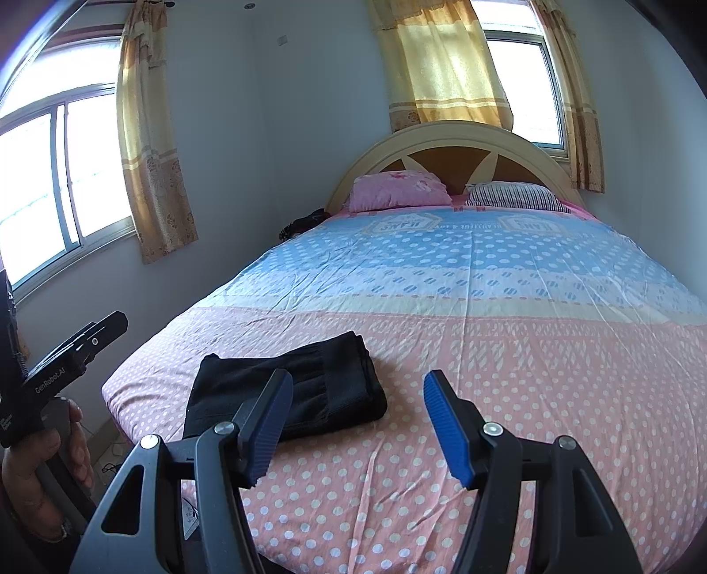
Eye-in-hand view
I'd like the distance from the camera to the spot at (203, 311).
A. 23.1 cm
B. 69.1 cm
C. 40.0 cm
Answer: B. 69.1 cm
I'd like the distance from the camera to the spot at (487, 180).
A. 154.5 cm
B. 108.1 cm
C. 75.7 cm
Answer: A. 154.5 cm
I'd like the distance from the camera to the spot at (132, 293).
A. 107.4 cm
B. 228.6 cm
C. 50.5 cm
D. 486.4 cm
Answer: A. 107.4 cm
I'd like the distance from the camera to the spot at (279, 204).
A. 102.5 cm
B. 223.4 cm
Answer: B. 223.4 cm
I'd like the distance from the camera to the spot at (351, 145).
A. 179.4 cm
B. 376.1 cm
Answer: A. 179.4 cm
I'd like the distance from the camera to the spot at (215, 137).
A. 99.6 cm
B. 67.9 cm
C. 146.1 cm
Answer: C. 146.1 cm
